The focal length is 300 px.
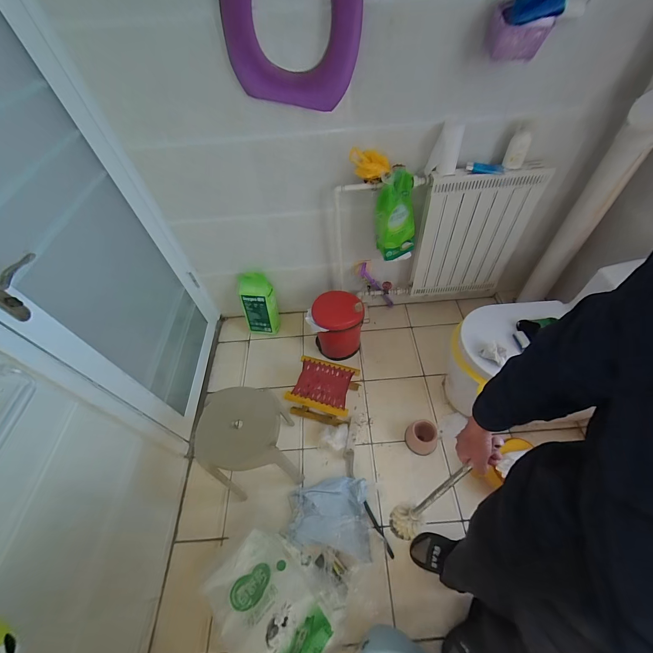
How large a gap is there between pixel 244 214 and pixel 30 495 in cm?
110.0

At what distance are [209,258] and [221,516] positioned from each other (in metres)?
1.08

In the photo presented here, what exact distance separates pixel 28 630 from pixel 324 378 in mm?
1038

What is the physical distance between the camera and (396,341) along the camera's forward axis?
157.8cm

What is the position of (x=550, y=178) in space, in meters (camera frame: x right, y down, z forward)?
(0.870, -0.573, 1.124)

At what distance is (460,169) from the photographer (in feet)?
3.69

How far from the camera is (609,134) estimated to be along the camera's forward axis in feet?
3.39

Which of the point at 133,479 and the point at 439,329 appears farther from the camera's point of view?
the point at 439,329

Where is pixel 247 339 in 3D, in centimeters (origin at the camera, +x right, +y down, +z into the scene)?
(-42.3, 7.1, 164.0)

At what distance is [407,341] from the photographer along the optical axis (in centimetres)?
157.5

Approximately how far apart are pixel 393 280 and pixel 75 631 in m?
1.61

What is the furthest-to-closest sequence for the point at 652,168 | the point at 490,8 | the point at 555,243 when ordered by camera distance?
the point at 555,243
the point at 652,168
the point at 490,8

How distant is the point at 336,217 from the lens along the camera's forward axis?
49.33 inches

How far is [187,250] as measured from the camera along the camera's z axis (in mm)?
1367

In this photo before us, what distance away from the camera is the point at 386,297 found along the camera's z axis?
171.0 centimetres

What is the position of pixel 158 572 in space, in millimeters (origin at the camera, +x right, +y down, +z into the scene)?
(-577, 851, 1061)

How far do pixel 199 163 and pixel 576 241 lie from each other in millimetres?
1575

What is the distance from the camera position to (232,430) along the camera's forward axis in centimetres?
90.2

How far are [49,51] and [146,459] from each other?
1255 millimetres

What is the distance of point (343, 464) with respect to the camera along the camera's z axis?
1.26 metres

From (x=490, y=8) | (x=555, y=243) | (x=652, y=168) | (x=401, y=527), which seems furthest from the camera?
(x=555, y=243)

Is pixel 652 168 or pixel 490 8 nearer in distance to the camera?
pixel 490 8

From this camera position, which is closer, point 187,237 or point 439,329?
point 187,237
